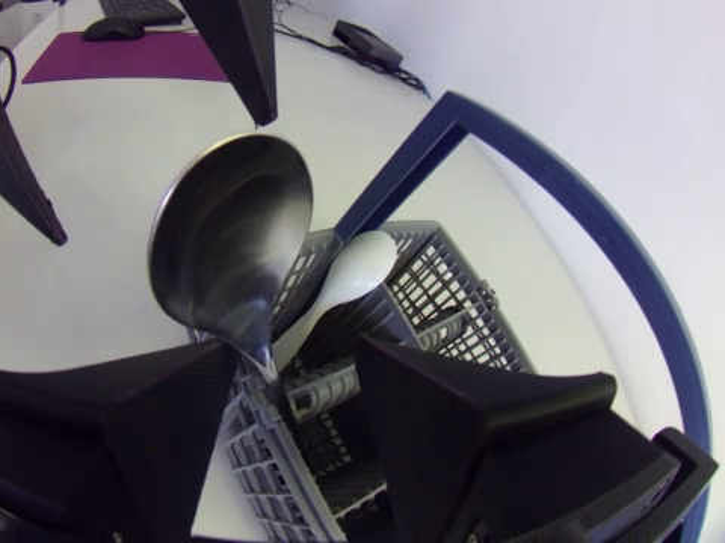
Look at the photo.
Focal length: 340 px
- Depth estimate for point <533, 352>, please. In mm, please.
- Maybe 401 mm.
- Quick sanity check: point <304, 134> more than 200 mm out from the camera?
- yes
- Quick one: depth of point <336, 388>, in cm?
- The camera is 15.0 cm from point <336, 388>.
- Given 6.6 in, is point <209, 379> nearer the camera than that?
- yes
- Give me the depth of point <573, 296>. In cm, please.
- Around 56.3 cm.
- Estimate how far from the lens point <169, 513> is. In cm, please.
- It's roughly 6.1 cm from the lens.
